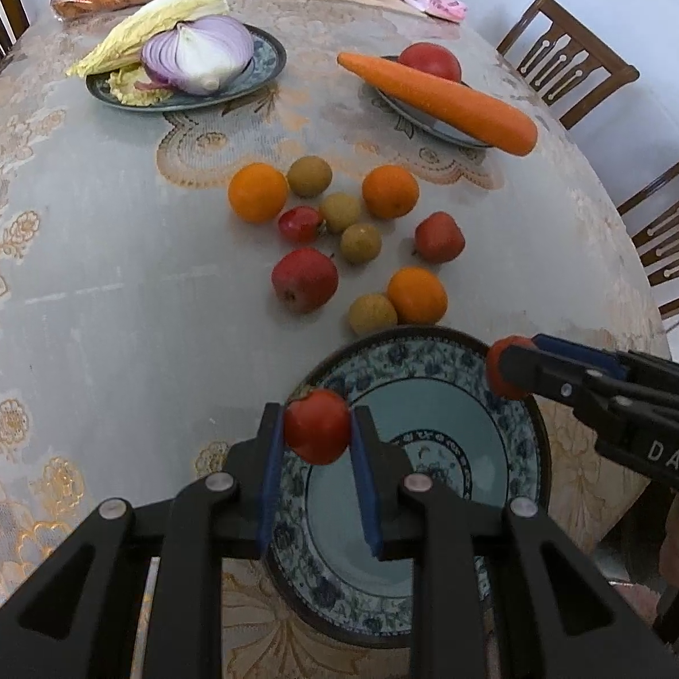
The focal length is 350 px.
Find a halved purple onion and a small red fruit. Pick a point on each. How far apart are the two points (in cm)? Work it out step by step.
Halved purple onion: at (197, 54), depth ≈ 18.7 cm
Small red fruit: at (299, 224), depth ≈ 18.8 cm
Gap in the image plane ≈ 15.8 cm
Depth gap = 18.8 − 18.7 = 0.1 cm
Total distance = √(gap in the image plane² + depth gap²) = √(15.8² + 0.1²) = 15.8 cm
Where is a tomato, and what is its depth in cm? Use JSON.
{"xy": [430, 62], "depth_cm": 24.5}
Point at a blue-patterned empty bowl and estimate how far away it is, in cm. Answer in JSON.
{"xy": [511, 438], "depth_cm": 18.2}
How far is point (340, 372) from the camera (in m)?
0.167
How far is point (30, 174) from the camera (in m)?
0.180
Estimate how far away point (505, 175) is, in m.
0.282
